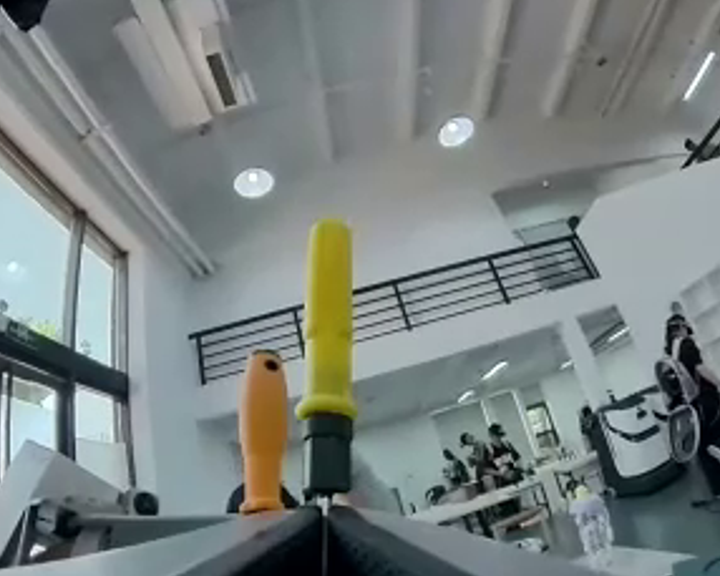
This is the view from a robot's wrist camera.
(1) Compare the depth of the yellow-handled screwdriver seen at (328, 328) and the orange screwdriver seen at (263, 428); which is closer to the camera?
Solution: yellow-handled screwdriver
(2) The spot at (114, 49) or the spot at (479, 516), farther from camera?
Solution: spot at (114, 49)
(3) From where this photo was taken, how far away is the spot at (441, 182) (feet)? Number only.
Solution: 21
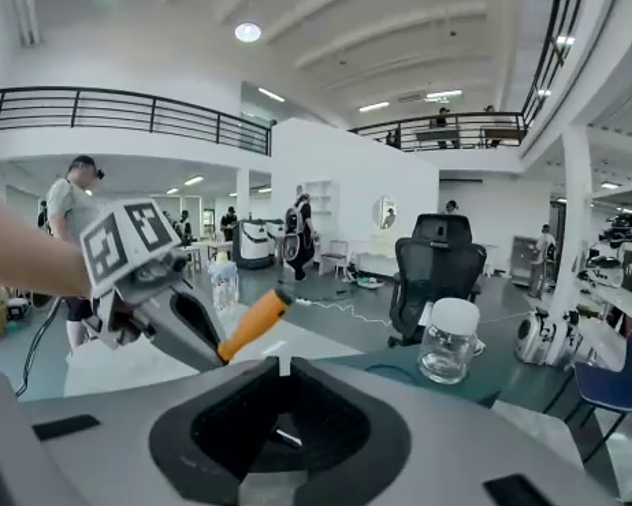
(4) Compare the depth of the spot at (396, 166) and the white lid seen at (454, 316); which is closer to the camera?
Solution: white lid seen at (454, 316)
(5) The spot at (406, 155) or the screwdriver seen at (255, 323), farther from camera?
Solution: spot at (406, 155)
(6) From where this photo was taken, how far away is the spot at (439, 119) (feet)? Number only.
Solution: 15
